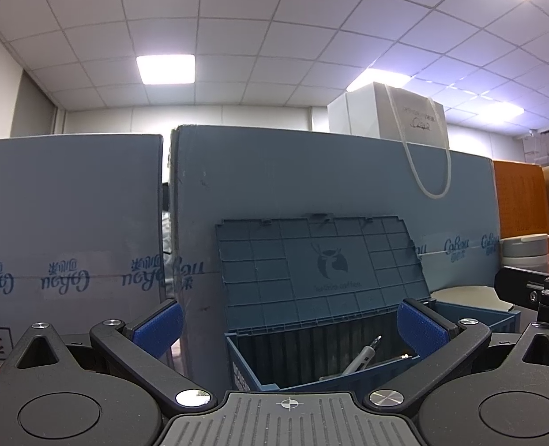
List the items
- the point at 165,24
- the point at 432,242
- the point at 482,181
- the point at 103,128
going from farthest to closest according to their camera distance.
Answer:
the point at 103,128
the point at 165,24
the point at 482,181
the point at 432,242

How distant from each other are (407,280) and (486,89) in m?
4.283

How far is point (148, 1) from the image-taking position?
6.240 feet

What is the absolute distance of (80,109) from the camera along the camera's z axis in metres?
3.564

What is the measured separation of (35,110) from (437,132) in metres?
3.897

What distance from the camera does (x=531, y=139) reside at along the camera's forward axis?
15.105 feet

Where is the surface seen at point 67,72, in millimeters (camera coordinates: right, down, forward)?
(-2163, -1542, 2661)

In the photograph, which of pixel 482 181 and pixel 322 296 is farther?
pixel 482 181

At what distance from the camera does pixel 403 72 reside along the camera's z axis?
316.5 cm

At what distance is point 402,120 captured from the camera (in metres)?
0.392

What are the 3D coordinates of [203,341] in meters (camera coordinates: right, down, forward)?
(-0.064, 0.106, 0.278)

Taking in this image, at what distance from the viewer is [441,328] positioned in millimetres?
94

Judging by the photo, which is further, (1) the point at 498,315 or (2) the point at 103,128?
(2) the point at 103,128

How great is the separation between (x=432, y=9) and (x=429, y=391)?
2.883 meters

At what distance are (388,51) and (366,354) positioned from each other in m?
3.246

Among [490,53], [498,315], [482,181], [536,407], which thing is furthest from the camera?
[490,53]

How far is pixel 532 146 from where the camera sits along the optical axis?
463.2cm

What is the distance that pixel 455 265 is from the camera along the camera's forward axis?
37.8cm

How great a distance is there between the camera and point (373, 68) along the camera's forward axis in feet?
10.259

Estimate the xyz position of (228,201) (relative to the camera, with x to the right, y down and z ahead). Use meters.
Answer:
(-0.041, -0.019, 0.293)

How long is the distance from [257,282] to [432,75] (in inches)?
149.81

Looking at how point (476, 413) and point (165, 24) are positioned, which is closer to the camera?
point (476, 413)

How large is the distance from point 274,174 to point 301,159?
3.3 centimetres
